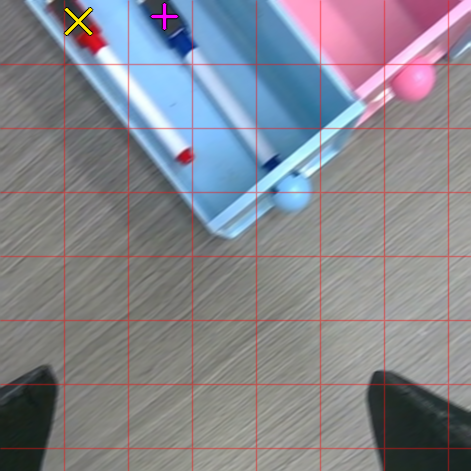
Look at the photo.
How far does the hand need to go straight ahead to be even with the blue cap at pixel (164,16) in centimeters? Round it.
19 cm
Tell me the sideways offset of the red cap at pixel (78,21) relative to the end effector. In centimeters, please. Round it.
left by 7 cm
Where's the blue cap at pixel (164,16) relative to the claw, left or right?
left
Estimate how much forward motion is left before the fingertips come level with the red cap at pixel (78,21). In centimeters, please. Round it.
19 cm
